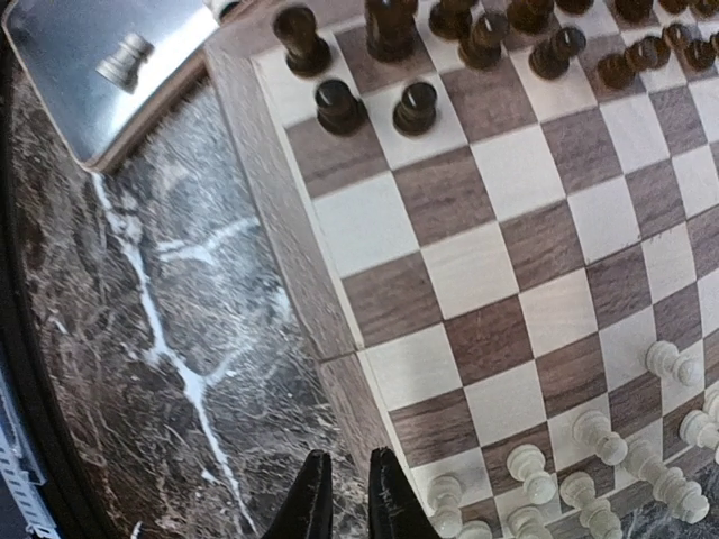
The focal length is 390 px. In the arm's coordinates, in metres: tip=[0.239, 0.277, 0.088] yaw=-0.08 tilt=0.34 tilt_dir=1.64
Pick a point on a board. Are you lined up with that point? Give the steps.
Board: at (498, 261)
Spot straight below the gripper: (357, 390)
Offset right in the image ≈ 0.052 m
Offset up in the image ≈ 0.050 m
Image right, in the arm's axes = (cos(yaw), sin(yaw)) = (cos(-0.08), sin(-0.08)) = (0.997, -0.080)
Image up, in the arm's axes = (-sin(yaw), cos(yaw)) = (0.080, 0.997)
Move = offset right · image right + offset up · image up = 0.052 · (0.997, -0.080) + 0.050 · (0.080, 0.997) = (0.056, 0.046) m
Target = tip + move = (0.239, 0.277) + (0.056, 0.046) = (0.295, 0.323) m
Distance to move = √(0.056² + 0.046²) = 0.072 m
Lined up (within 0.02 m)? 0.072 ≥ 0.02, so no
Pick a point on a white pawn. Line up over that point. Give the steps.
White pawn: at (525, 460)
Spot straight below the gripper: (357, 390)
Offset right in the image ≈ 0.069 m
Offset up in the image ≈ -0.032 m
Image right, in the arm's axes = (cos(yaw), sin(yaw)) = (cos(-0.08), sin(-0.08)) = (0.997, -0.080)
Image up, in the arm's axes = (-sin(yaw), cos(yaw)) = (0.080, 0.997)
Move = offset right · image right + offset up · image up = 0.069 · (0.997, -0.080) + (-0.032) · (0.080, 0.997) = (0.066, -0.037) m
Target = tip + move = (0.239, 0.277) + (0.066, -0.037) = (0.305, 0.240) m
Distance to move = √(0.066² + (-0.037)²) = 0.076 m
Lined up already (within 0.02 m)? 0.076 ≥ 0.02, so no
